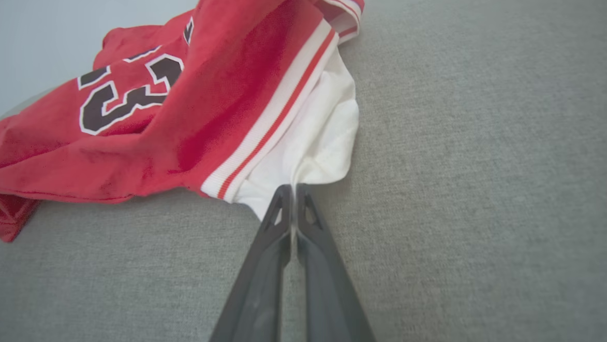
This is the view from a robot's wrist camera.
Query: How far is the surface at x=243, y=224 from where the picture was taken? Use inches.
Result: 5.5in, roughly.
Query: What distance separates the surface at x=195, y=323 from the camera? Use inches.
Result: It's about 4.4in away.
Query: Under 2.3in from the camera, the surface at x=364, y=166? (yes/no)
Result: no
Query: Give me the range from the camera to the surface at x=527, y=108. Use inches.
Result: I'd estimate 5.4in.
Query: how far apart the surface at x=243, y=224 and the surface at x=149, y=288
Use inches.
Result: The distance is about 2.4in.
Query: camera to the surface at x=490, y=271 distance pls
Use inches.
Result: 3.9in, roughly.
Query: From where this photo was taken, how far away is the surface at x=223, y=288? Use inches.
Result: About 4.7in.
